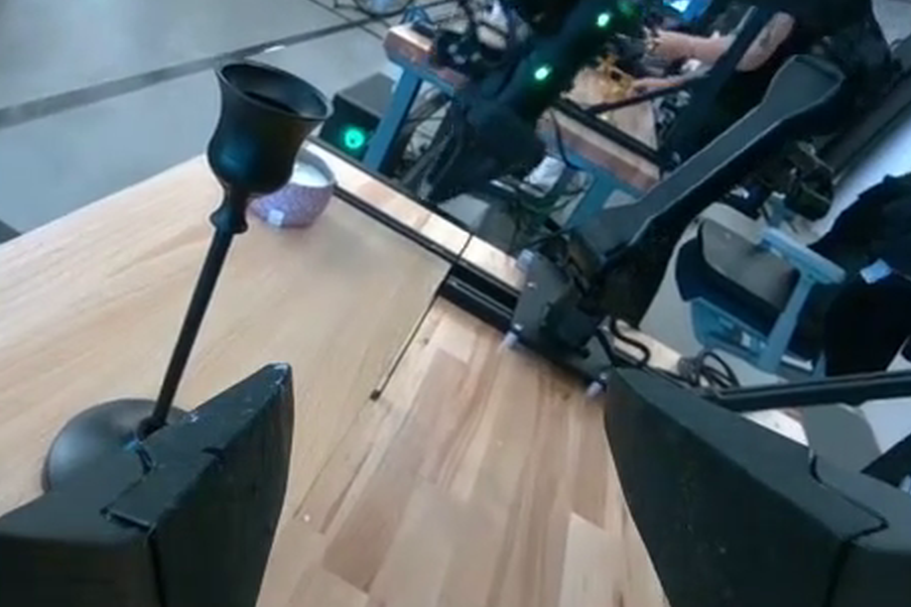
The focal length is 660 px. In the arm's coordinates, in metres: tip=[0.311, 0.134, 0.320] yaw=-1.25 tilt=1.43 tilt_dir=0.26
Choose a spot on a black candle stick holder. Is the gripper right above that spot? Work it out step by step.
Black candle stick holder: pixel (275, 107)
Spot straight below the gripper: below the image
Gap right in the image ≈ -0.049 m
Gap up in the image ≈ 0.081 m
Image right, in the arm's axes = (cos(yaw), sin(yaw)) = (cos(-1.25), sin(-1.25)) = (0.315, -0.949)
Image up, in the arm's axes = (-sin(yaw), cos(yaw)) = (0.949, 0.315)
Move = gap right · image right + gap up · image up = -0.049 · (0.315, -0.949) + 0.081 · (0.949, 0.315) = (0.061, 0.072) m
Goal = tip + move = (0.311, 0.134) + (0.061, 0.072) = (0.372, 0.206) m
Length of the move = √(0.061² + 0.072²) = 0.094 m
Lined up (within 0.02 m)? 0.094 ≥ 0.02, so no
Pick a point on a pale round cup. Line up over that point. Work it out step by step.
Pale round cup: pixel (289, 208)
Spot straight below the gripper: below the image
Gap right in the image ≈ -0.040 m
Gap up in the image ≈ 0.322 m
Image right, in the arm's axes = (cos(yaw), sin(yaw)) = (cos(-1.25), sin(-1.25)) = (0.315, -0.949)
Image up, in the arm's axes = (-sin(yaw), cos(yaw)) = (0.949, 0.315)
Move = gap right · image right + gap up · image up = -0.040 · (0.315, -0.949) + 0.322 · (0.949, 0.315) = (0.293, 0.139) m
Goal = tip + move = (0.311, 0.134) + (0.293, 0.139) = (0.604, 0.273) m
Length of the move = √(0.293² + 0.139²) = 0.324 m
Lined up already (within 0.02 m)? 0.324 ≥ 0.02, so no
